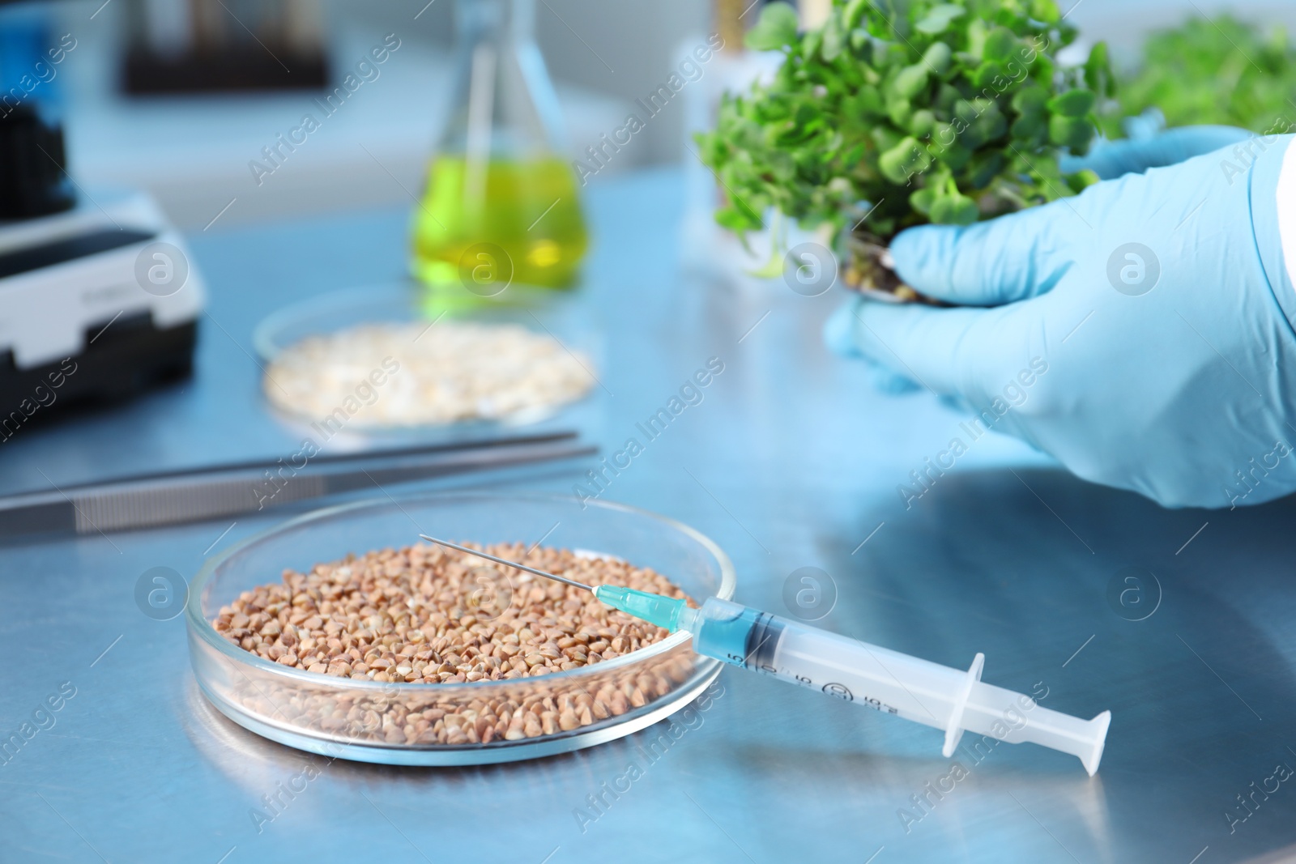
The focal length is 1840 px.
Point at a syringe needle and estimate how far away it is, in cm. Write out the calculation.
Pixel: (511, 563)
Edges: (419, 535), (596, 592)
Size in the image = √((596 - 419)² + (592 - 535)²) = 186 px
Actual size ≈ 3.6 cm
Depth = focal length × actual size / size in the image = 1840 × 3.6 / 186 = 35.6 cm
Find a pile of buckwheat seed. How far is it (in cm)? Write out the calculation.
Pixel: (442, 615)
Edges: (213, 622), (684, 595)
Size in the image = √((684 - 213)² + (622 - 595)²) = 472 px
Actual size ≈ 9.1 cm
Depth = focal length × actual size / size in the image = 1840 × 9.1 / 472 = 35.5 cm
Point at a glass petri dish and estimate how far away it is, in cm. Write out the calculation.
Pixel: (395, 702)
Edges: (189, 652), (730, 593)
Size in the image = √((730 - 189)² + (652 - 593)²) = 544 px
Actual size ≈ 10.0 cm
Depth = focal length × actual size / size in the image = 1840 × 10.0 / 544 = 33.8 cm
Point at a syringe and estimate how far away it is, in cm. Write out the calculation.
Pixel: (849, 669)
Edges: (424, 539), (1103, 741)
Size in the image = √((1103 - 424)² + (741 - 539)²) = 708 px
Actual size ≈ 12.9 cm
Depth = focal length × actual size / size in the image = 1840 × 12.9 / 708 = 33.5 cm
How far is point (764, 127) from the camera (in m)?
0.412
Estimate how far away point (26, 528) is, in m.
0.413
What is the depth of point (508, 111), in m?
0.574
